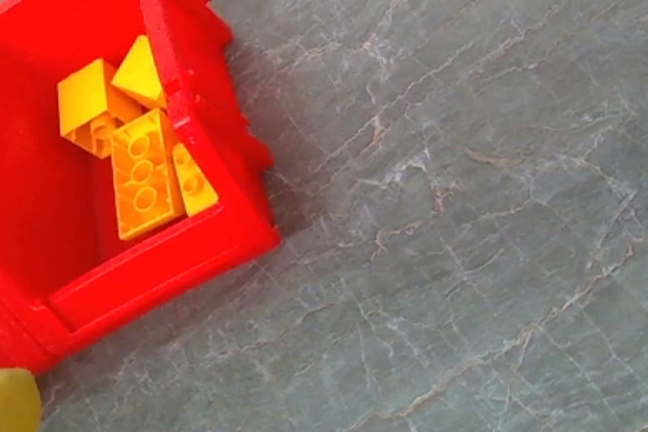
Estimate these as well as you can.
end effector to the orange legos seen at (135, 164) axial:
22.8 centimetres
the orange legos seen at (135, 164) left/right of gripper:
left
